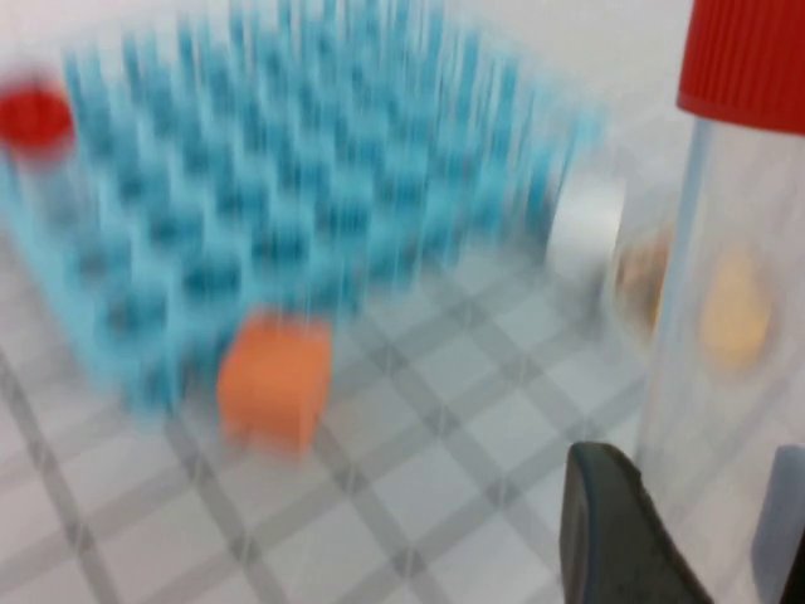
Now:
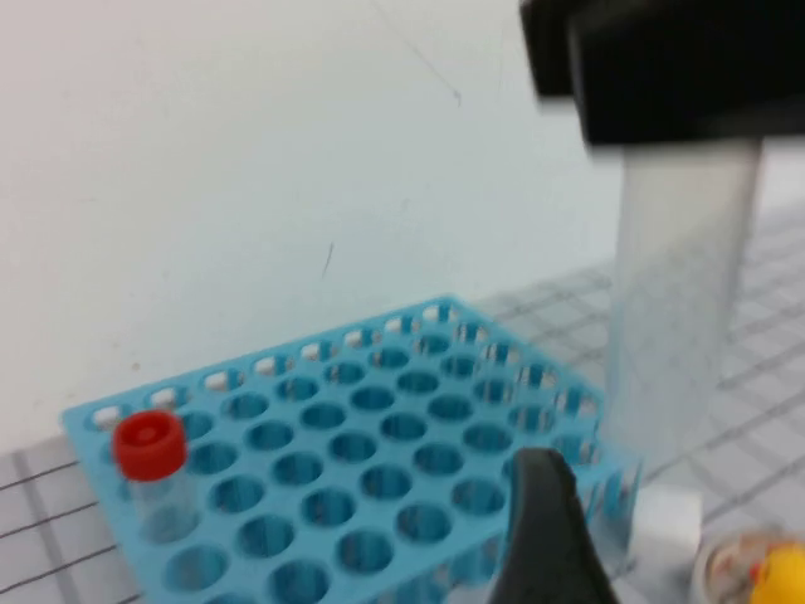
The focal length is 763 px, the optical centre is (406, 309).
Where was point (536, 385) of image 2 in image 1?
[470, 79]
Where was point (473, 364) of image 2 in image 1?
[404, 54]
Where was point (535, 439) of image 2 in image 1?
[464, 134]
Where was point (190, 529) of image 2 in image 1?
[91, 213]
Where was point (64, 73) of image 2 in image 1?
out of view
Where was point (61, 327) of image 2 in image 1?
out of view
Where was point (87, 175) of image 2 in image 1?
out of view
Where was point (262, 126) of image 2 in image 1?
out of view
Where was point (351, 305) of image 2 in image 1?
out of view
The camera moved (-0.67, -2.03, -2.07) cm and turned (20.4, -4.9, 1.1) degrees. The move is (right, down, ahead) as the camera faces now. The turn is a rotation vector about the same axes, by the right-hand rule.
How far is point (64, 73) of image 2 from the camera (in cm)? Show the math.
Same point in image 1: out of view, so can't triangulate
Estimated depth ~ 41.5 cm
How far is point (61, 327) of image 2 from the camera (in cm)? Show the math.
Same point in image 1: out of view, so can't triangulate
Estimated depth ~ 47.4 cm
